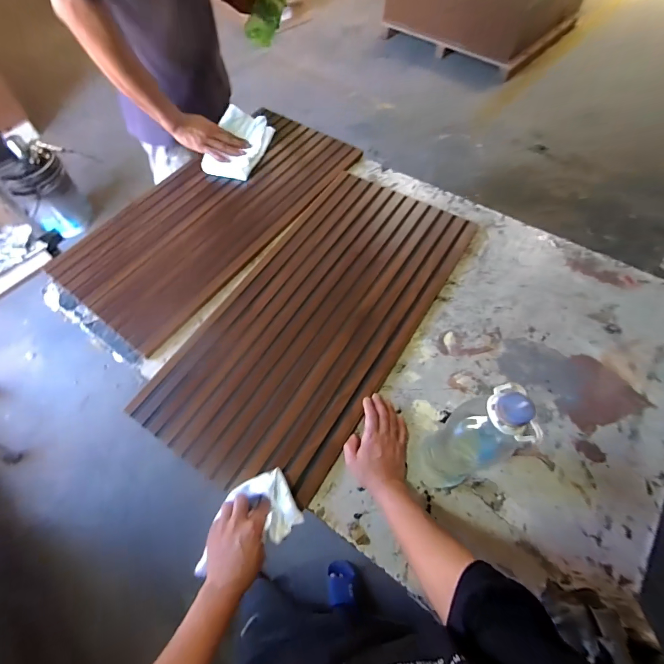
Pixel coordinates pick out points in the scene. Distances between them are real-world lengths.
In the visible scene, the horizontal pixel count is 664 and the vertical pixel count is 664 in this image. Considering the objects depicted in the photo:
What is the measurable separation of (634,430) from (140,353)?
0.94 meters

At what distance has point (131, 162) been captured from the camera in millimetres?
2112

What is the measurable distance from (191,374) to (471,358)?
0.55 m

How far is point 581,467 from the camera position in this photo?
613mm

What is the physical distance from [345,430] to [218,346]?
11.92 inches

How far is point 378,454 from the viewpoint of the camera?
559 mm

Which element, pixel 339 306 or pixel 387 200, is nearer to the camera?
pixel 339 306

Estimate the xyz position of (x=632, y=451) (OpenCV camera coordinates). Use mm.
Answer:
(524, 211, 641)

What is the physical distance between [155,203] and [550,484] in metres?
1.06

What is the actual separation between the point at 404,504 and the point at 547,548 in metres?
0.26

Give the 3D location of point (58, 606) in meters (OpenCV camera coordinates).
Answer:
(-0.845, 0.845, 1.014)

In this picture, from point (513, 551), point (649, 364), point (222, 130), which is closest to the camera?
point (513, 551)

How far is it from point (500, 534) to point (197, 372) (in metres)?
0.59

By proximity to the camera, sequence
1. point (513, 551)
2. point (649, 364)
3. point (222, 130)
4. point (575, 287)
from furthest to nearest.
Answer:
point (222, 130) > point (575, 287) > point (649, 364) > point (513, 551)

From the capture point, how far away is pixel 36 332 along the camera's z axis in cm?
162.5

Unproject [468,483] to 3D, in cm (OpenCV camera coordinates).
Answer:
(22.5, 25.3, 59.1)

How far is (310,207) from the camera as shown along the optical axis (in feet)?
2.88

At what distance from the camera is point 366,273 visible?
29.87 inches

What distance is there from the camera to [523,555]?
0.54m

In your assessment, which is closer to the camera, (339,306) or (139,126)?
(339,306)

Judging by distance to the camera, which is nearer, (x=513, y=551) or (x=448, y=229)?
(x=513, y=551)

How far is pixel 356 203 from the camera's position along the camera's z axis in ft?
2.87

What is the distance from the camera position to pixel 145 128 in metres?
1.02
